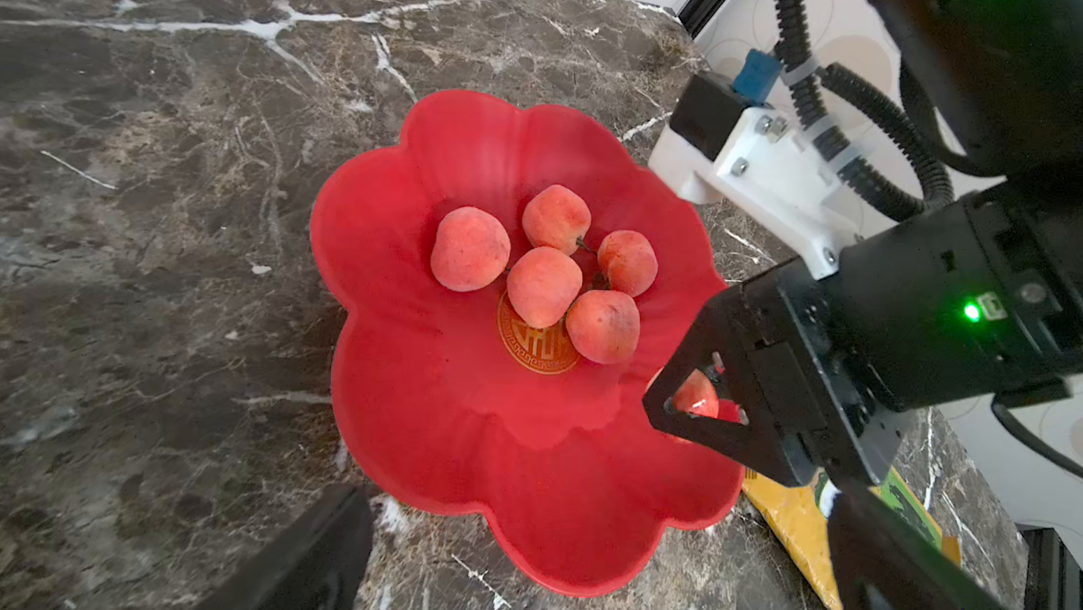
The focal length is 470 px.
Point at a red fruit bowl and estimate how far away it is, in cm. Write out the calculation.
Position in the image: (485, 423)
Endpoints: (497, 99), (560, 591)
Apparent size = √((560 − 497)² + (591 − 99)²) = 496 px
Real size ≈ 23.8 cm
Distance from the camera = focal length × real size ÷ apparent size = 470 × 23.8 ÷ 496 = 22.6 cm
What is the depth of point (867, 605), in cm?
8.4
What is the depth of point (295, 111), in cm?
26.8
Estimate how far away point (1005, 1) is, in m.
0.10
